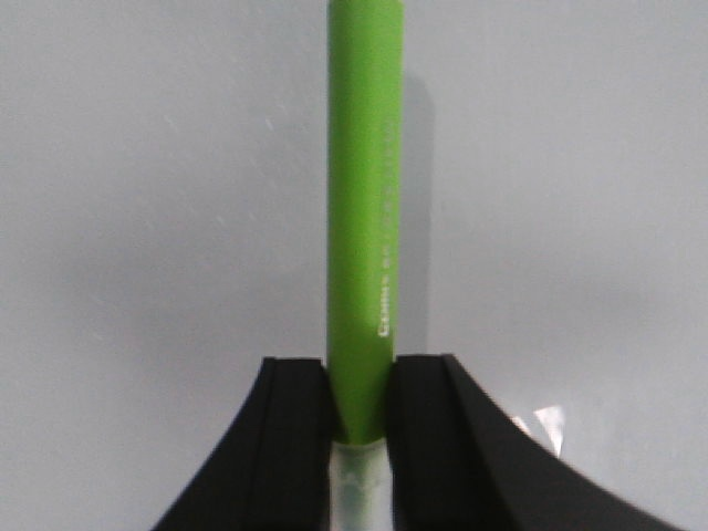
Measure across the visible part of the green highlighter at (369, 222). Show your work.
True size ≈ 1.3 cm
Edges: (329, 222), (397, 222)
Size in pixels = 397 - 329 = 68 px
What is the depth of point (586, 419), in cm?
14.1
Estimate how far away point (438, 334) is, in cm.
13.9
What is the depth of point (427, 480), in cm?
8.1
